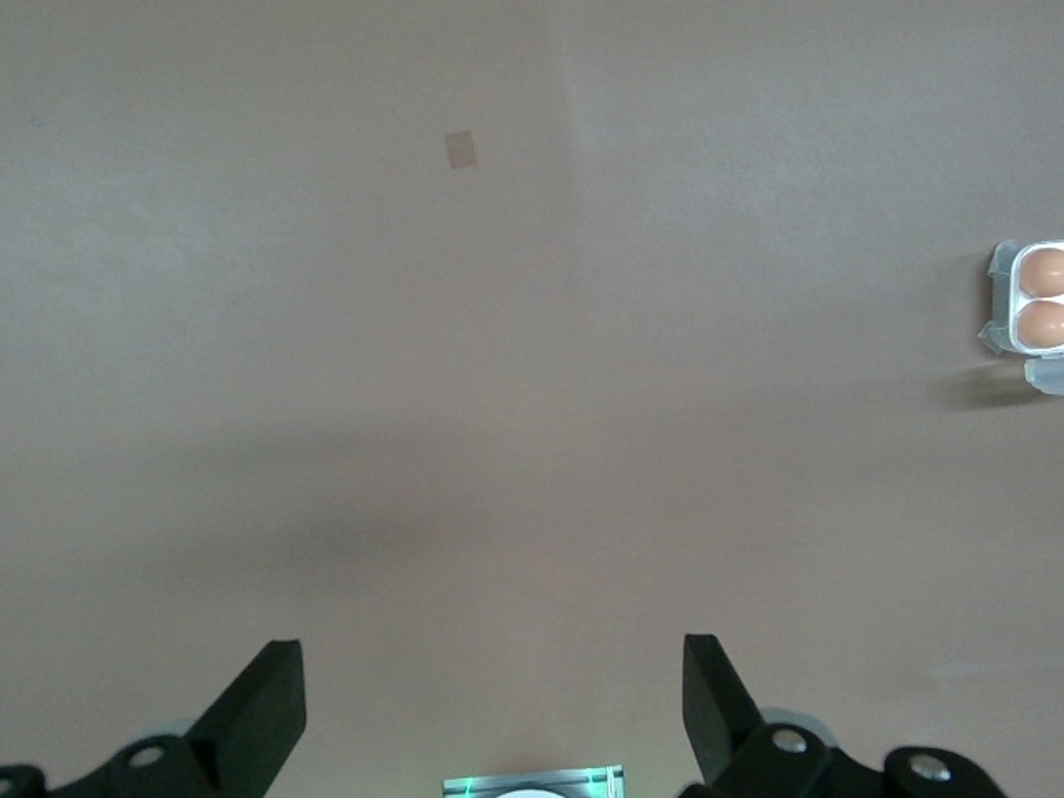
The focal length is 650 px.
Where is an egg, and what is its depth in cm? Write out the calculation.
Position in the image: (1036, 283)
Edge pixels: (1041, 250), (1041, 296)
Span in pixels = 296 - 250 = 46 px
Physical span ≈ 4.0 cm
Depth = focal length · physical span / span in pixels = 650 · 4.0 / 46 = 56.5 cm
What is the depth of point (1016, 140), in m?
0.572
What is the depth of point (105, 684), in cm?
66.2
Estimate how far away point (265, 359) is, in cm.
60.2
